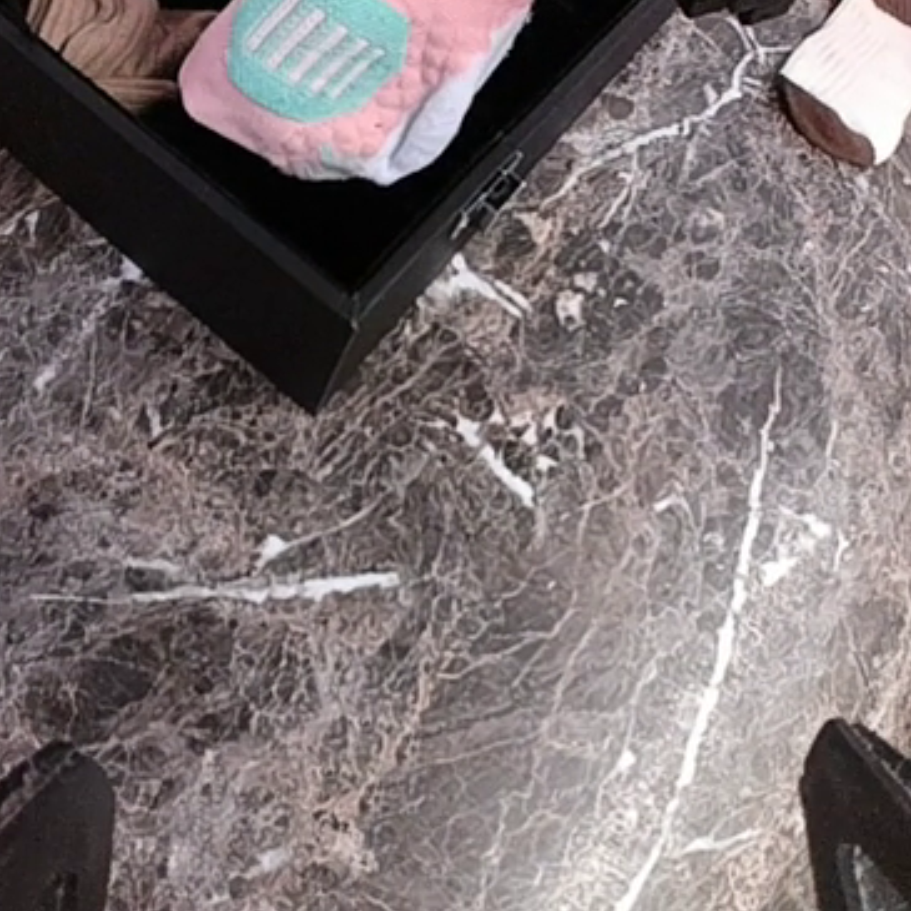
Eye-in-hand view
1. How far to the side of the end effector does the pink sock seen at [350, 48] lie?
Should be 3 cm left.
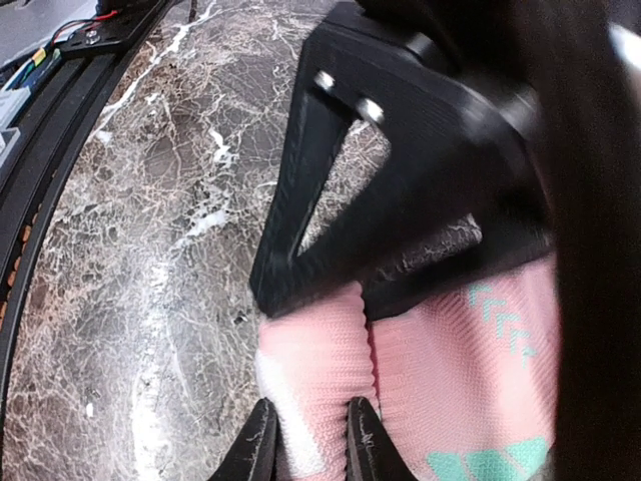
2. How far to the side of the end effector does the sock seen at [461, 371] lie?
Should be 5 cm right.
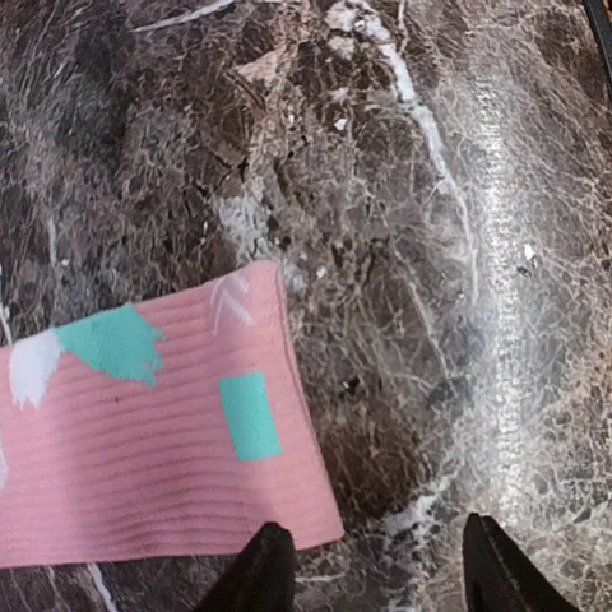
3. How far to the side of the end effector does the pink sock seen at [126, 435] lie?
Should be 8 cm left.
